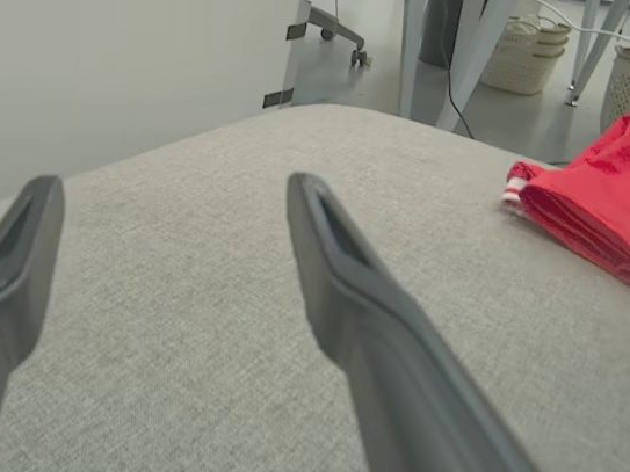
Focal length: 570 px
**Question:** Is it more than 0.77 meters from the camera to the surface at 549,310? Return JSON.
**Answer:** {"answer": false}

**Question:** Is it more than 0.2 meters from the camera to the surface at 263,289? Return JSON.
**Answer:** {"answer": true}

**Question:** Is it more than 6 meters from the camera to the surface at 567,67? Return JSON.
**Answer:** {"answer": false}

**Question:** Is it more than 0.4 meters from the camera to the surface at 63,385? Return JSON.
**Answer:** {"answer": false}

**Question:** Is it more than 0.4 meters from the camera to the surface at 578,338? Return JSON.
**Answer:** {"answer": false}

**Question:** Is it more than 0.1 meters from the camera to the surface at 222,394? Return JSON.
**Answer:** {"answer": true}

